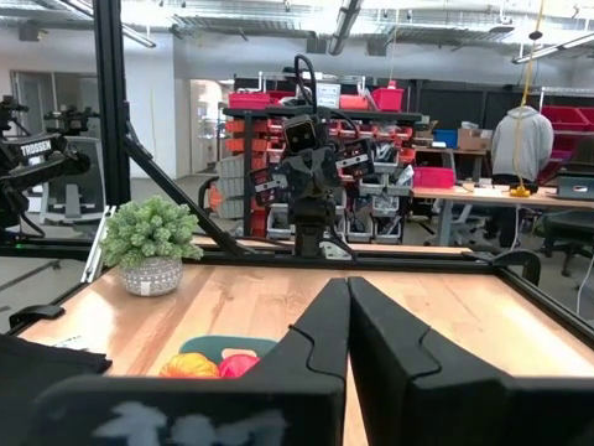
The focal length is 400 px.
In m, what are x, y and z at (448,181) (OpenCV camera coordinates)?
(0.936, -0.254, 2.442)

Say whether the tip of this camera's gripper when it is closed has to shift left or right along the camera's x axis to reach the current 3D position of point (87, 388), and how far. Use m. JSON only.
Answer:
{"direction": "left", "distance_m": 0.031}

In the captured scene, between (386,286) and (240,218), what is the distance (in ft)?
7.394

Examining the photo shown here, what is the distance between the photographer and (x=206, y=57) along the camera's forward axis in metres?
5.002

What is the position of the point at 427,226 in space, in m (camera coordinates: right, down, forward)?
(1.193, 0.030, 3.623)

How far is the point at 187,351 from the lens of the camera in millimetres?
372

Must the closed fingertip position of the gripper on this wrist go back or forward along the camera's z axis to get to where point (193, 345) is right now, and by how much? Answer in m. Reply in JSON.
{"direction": "forward", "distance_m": 0.269}

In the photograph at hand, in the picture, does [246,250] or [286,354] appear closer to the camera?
[286,354]

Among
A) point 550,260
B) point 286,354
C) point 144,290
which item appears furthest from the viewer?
point 550,260

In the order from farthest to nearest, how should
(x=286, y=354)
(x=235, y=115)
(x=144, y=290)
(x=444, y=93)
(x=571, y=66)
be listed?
(x=571, y=66) → (x=444, y=93) → (x=235, y=115) → (x=144, y=290) → (x=286, y=354)

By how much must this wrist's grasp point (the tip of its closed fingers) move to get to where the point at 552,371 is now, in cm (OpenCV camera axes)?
(27.9, 15.0, 33.6)

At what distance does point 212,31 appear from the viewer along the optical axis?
4924mm

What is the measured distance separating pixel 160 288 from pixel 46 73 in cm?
545.6

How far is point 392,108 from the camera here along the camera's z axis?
224.7 centimetres

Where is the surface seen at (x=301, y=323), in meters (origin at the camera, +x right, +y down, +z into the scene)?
(0.001, 0.019, 0.075)

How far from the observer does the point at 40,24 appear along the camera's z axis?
4.763m

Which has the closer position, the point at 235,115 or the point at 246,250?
the point at 246,250

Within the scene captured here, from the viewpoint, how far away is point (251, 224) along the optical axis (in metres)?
2.670

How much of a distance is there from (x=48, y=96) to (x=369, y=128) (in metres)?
4.443

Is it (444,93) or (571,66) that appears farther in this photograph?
(571,66)

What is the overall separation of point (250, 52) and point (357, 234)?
3.549 meters

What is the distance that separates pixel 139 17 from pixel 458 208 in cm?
431.2

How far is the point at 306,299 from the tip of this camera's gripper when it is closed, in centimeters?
52.0

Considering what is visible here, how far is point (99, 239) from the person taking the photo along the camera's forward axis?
0.658 m

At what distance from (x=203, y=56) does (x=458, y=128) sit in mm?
3173

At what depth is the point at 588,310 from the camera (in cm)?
245.2

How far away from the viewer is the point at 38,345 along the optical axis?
0.427 meters
